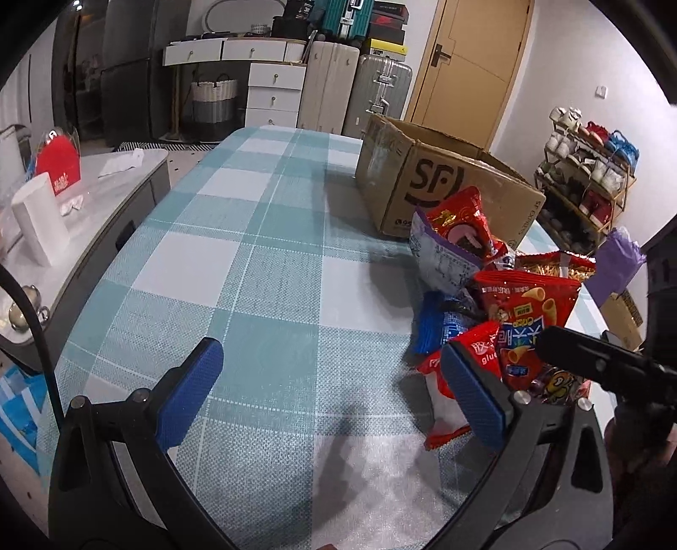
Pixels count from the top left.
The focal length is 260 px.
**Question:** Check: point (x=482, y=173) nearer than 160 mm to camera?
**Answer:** No.

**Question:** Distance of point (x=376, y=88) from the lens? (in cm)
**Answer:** About 165.8 cm.

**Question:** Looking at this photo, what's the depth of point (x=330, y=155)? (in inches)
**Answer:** About 19.3 in.

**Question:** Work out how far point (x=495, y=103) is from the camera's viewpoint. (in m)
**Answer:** About 2.267 m.

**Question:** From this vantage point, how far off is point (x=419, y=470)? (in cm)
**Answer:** About 12.5 cm.

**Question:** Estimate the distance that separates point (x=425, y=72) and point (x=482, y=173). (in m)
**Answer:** About 2.828 m.

